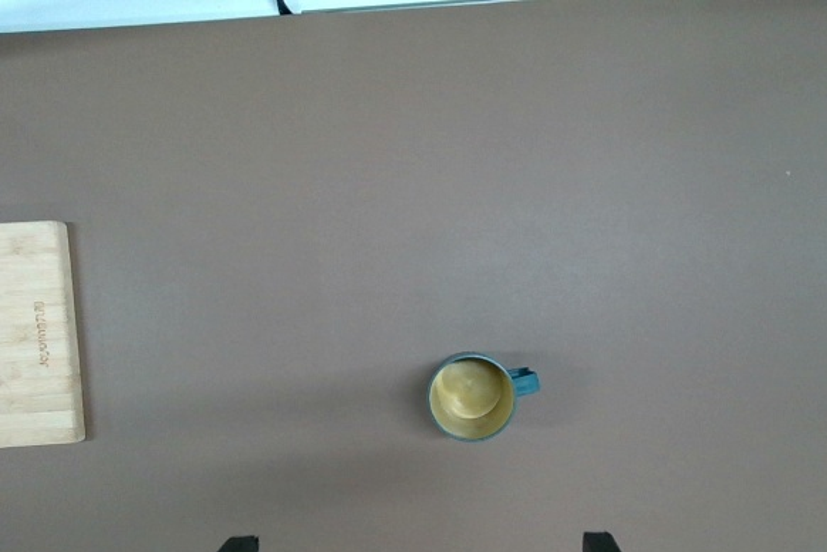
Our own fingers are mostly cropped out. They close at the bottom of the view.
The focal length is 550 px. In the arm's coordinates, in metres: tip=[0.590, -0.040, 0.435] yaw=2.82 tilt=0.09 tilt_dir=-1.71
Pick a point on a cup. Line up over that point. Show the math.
Cup: at (475, 391)
Spot straight below the gripper: (451, 387)
Gap right in the picture: about 0.026 m
Gap up in the picture: about -0.005 m
Picture right, in the arm's axes = (cos(yaw), sin(yaw)) = (cos(2.82), sin(2.82)) = (-0.949, 0.316)
Picture up, in the arm's axes = (-sin(yaw), cos(yaw)) = (-0.316, -0.949)
Move = gap right * picture right + gap up * picture up = 0.026 * (-0.949, 0.316) + (-0.005) * (-0.316, -0.949) = (-0.023, 0.013) m
New position = tip + move = (0.590, -0.040) + (-0.023, 0.013) = (0.567, -0.027) m
Distance to move = sqrt((-0.023)^2 + 0.013^2) = 0.026 m
Lined up before moving (within 0.02 m)? 0.026 >= 0.02, so no
